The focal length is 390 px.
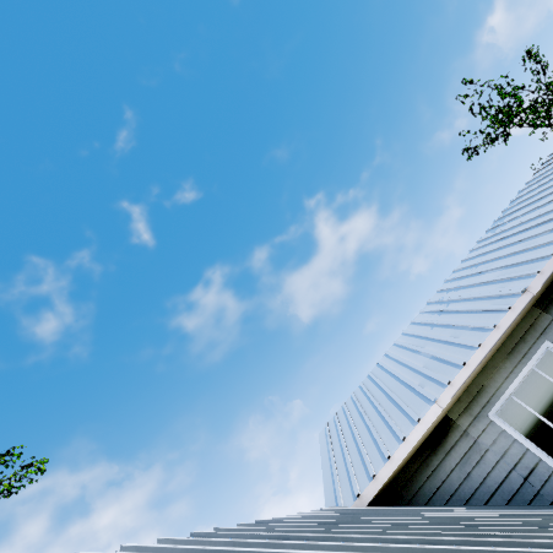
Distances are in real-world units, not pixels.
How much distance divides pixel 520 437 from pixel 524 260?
13.0 ft

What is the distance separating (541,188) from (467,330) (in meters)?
6.71

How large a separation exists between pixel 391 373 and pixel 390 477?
4.36 meters

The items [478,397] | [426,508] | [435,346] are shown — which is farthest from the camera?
[435,346]

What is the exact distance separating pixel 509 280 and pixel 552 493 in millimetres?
4405

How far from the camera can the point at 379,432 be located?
30.2 feet

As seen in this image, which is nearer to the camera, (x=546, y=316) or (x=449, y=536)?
(x=449, y=536)

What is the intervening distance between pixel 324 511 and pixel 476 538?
12.7 ft

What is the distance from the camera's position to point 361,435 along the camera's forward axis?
10125 millimetres

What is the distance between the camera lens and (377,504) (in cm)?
804

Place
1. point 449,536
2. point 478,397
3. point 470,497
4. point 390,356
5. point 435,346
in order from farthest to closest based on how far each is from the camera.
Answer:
point 390,356, point 435,346, point 478,397, point 470,497, point 449,536

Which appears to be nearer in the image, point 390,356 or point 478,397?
point 478,397

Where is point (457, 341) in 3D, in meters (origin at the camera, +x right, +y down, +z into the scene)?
(4.23, 1.51, 8.84)

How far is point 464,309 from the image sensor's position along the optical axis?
10046 millimetres

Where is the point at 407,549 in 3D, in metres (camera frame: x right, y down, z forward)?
(1.03, 2.12, 3.03)

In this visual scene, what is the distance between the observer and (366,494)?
7.67 m

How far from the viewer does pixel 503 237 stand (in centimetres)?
1171

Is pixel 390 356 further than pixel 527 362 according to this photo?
Yes

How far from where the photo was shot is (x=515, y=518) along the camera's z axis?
16.5ft

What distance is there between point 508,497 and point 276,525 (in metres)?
4.90

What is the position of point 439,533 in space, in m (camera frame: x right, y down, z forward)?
(1.59, 2.49, 3.75)

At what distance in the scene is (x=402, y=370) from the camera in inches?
433

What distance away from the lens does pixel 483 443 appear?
759 cm
